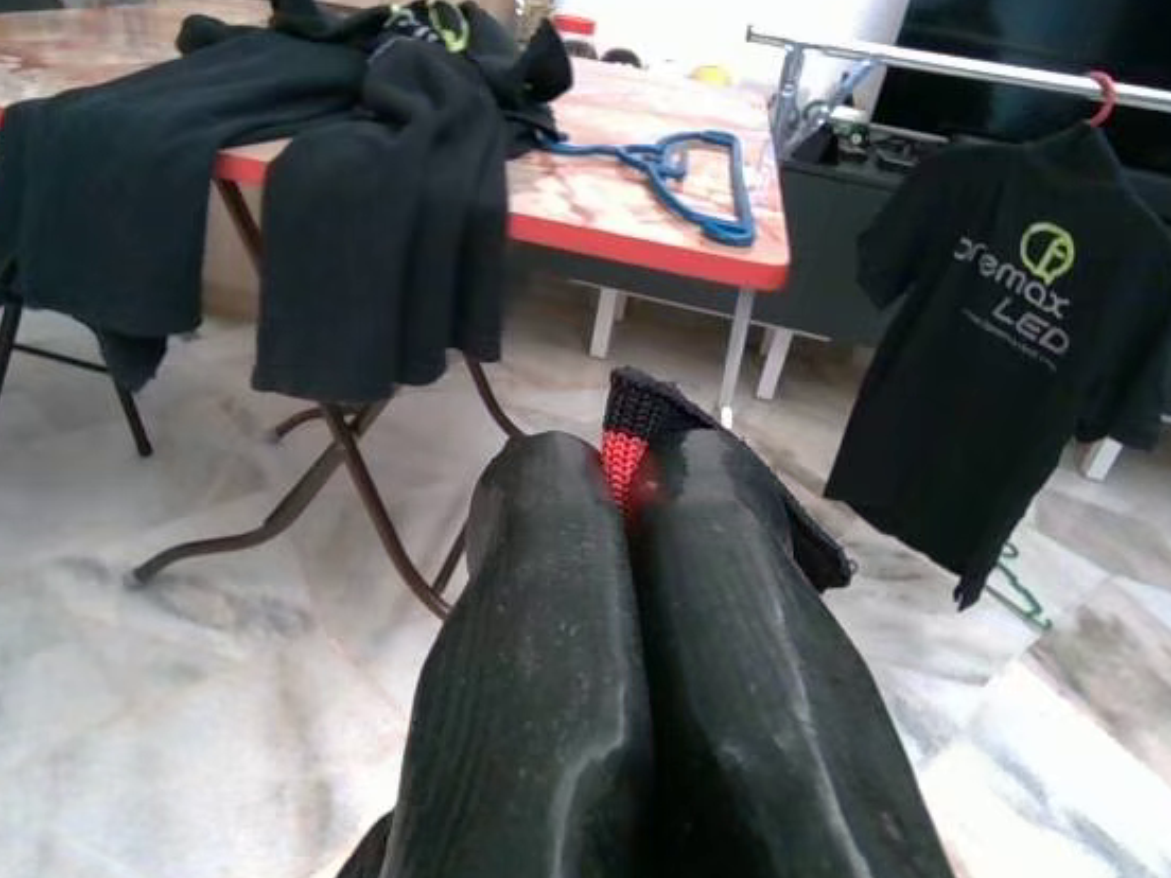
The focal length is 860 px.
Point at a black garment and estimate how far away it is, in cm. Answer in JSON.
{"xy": [1040, 276], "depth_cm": 103.5}
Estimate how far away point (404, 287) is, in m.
0.59
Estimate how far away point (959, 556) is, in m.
1.21
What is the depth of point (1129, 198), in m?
0.95
